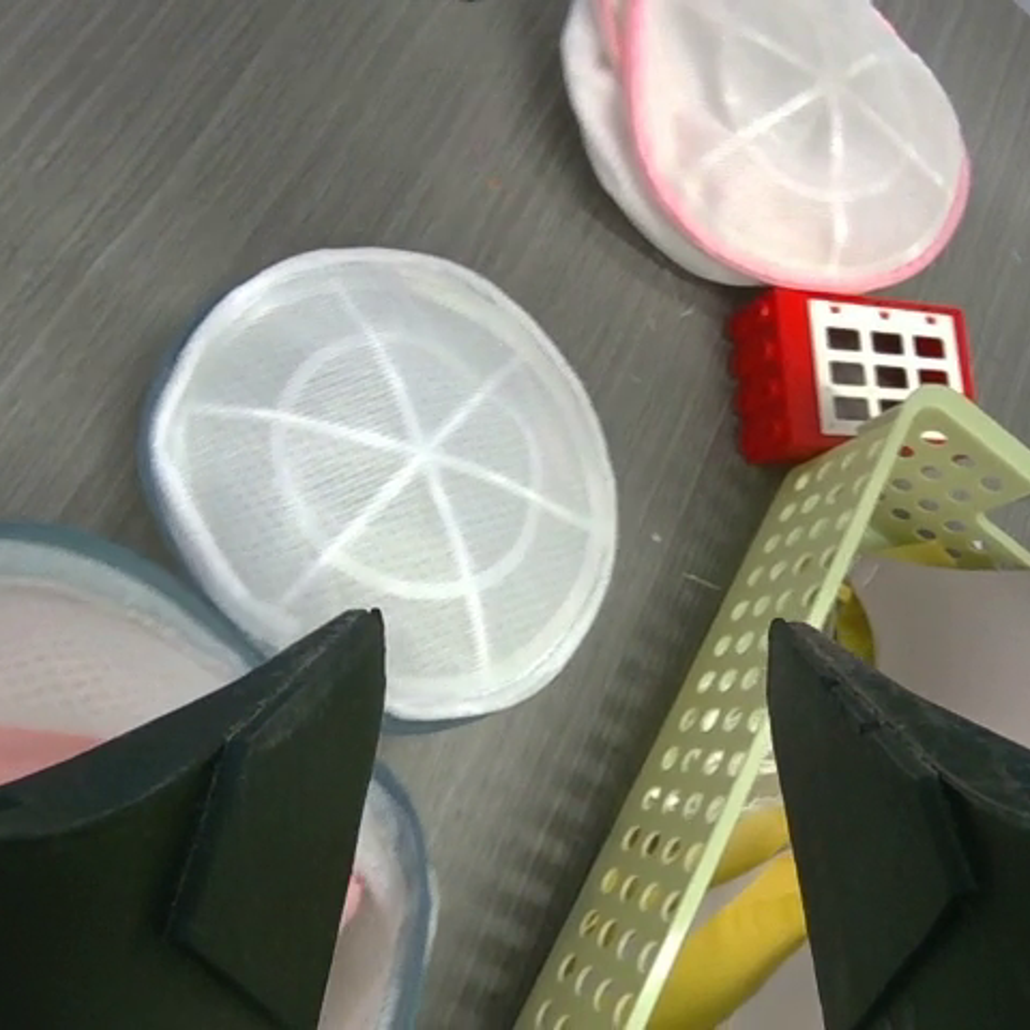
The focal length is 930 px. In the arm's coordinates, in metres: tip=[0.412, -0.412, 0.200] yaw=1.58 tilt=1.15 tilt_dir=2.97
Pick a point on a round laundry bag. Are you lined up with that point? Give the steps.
Round laundry bag: at (383, 471)
Where the gripper would land if lowered vertically: (406, 686)
Error right in the image ≈ -0.010 m
Error up in the image ≈ 0.065 m
Image right, in the arm's axes = (cos(yaw), sin(yaw)) = (cos(1.58), sin(1.58)) = (-0.009, 1.000)
Image up, in the arm's axes = (-sin(yaw), cos(yaw)) = (-1.000, -0.009)
Move = error right * image right + error up * image up = -0.010 * (-0.009, 1.000) + 0.065 * (-1.000, -0.009) = (-0.065, -0.011) m
Goal = tip + move = (0.412, -0.412) + (-0.065, -0.011) = (0.347, -0.423) m
Length of the move = sqrt((-0.065)^2 + (-0.011)^2) = 0.066 m
Lined up (within 0.02 m)? 0.066 >= 0.02, so no
